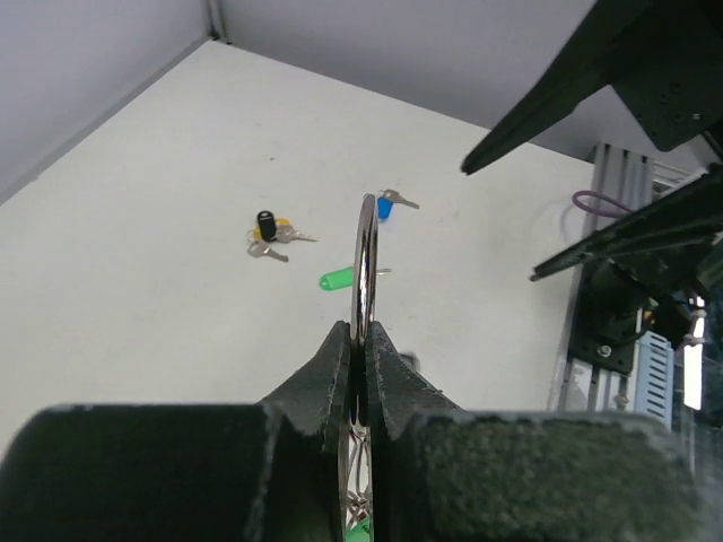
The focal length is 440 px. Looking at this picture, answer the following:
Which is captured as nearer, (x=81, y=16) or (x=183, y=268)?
(x=183, y=268)

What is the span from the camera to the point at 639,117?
0.625 feet

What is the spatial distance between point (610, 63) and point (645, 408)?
443 millimetres

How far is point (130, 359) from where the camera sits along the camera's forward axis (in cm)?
46.1

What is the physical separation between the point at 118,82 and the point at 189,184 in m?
0.245

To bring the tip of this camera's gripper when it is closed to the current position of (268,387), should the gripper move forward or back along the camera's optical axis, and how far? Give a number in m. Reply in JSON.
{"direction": "forward", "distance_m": 0.306}

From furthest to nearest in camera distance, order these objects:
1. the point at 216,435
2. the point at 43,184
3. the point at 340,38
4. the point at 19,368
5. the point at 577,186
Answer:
the point at 340,38, the point at 577,186, the point at 43,184, the point at 19,368, the point at 216,435

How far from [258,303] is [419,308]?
187 mm

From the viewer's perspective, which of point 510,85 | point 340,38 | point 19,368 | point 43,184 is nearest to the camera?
point 19,368

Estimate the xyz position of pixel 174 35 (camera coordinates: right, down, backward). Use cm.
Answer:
(-32.4, -41.5, -75.8)

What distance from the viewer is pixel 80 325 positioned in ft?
1.569

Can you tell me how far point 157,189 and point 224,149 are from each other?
112mm

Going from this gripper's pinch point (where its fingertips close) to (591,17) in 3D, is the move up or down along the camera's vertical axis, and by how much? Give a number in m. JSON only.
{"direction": "up", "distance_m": 0.105}

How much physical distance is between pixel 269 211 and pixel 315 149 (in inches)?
5.70

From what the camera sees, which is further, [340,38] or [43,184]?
[340,38]

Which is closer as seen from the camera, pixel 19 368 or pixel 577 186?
pixel 19 368

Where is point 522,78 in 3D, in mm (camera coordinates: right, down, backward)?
(251, -308, -687)

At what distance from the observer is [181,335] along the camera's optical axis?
18.89 inches

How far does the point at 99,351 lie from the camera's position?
46.4 cm

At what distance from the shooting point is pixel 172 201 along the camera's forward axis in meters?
0.583

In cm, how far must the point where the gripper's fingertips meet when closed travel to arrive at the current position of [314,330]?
35.3

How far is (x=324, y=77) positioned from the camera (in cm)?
76.0

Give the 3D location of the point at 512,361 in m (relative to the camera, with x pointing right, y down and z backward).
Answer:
(0.167, 0.096, -0.491)

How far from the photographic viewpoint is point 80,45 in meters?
0.609

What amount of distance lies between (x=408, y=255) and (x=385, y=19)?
1.349 ft

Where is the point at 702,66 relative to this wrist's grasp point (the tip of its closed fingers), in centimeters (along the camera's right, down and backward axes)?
(12.2, -9.3, -0.8)

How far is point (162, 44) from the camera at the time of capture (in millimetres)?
742
